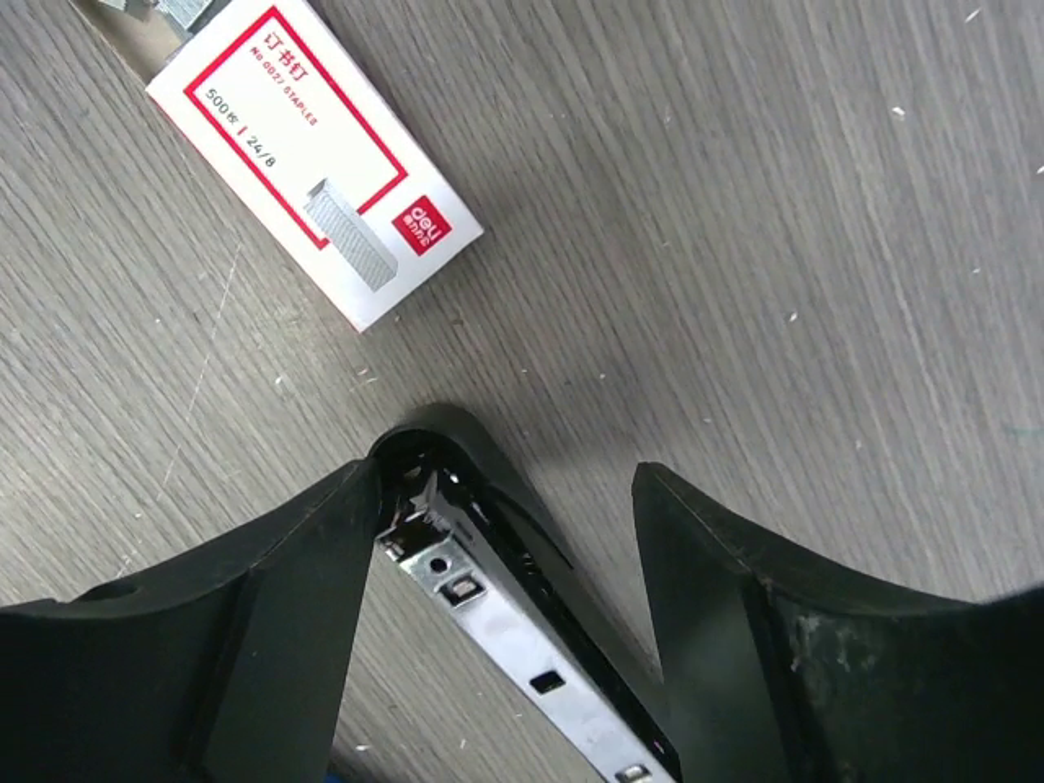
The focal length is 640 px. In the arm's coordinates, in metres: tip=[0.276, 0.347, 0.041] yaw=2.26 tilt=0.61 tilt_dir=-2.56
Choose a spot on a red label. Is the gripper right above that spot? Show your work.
Red label: pixel (421, 224)
Spot straight below the gripper: (499, 444)
Error right in the image ≈ -0.018 m
Error up in the image ≈ 0.057 m
Image right, in the arm's axes = (cos(yaw), sin(yaw)) = (cos(2.26), sin(2.26)) = (-0.636, 0.772)
Image up, in the arm's axes = (-sin(yaw), cos(yaw)) = (-0.772, -0.636)
Move = error right × image right + error up × image up = -0.018 × (-0.636, 0.772) + 0.057 × (-0.772, -0.636) = (-0.033, -0.050) m
New position = tip + move = (0.276, 0.347) + (-0.033, -0.050) = (0.243, 0.297) m
Length of the move = √((-0.033)² + (-0.050)²) = 0.060 m
Lined up (within 0.02 m)? 0.060 ≥ 0.02, so no
